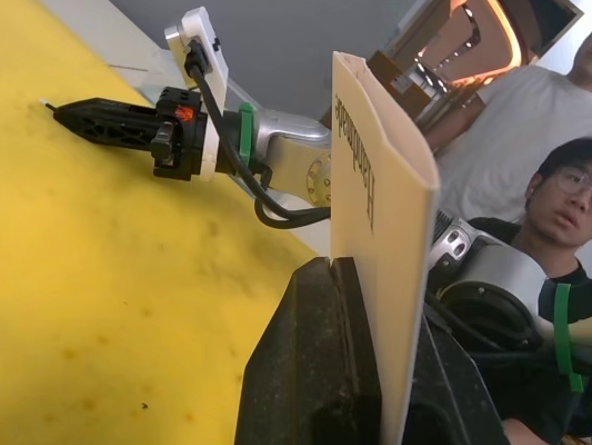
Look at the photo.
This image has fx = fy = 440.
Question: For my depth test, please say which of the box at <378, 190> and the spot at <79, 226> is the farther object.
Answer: It would be the spot at <79, 226>.

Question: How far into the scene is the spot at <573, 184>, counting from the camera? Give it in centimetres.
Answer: It's about 87.3 cm away.

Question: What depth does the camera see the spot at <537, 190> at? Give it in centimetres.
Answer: Maybe 94.0 cm.

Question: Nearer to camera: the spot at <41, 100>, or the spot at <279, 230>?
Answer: I'd say the spot at <41, 100>.

